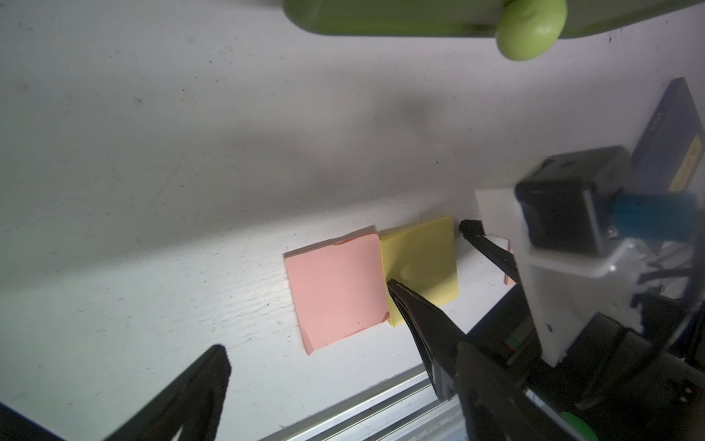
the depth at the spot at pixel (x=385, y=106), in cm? 19.5 cm
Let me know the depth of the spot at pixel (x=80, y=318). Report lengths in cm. 14.9 cm
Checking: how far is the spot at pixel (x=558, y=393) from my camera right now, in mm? 136 mm
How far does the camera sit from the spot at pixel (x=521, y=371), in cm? 14.6 cm
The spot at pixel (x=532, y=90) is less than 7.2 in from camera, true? Nope
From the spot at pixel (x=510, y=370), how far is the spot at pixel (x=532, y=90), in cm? 24.2 cm
